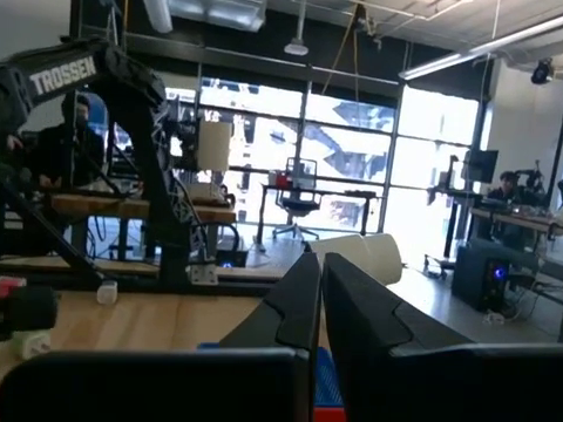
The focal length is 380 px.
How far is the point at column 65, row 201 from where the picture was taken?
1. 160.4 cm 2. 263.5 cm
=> 1. 160.4 cm
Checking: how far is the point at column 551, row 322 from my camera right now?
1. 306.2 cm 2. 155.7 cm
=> 1. 306.2 cm
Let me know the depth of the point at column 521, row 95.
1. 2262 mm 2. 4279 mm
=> 2. 4279 mm
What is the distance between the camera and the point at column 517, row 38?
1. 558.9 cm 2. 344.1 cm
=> 2. 344.1 cm
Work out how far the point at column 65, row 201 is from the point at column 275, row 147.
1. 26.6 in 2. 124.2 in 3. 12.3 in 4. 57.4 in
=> 2. 124.2 in
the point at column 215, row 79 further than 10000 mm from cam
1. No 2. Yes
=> 1. No
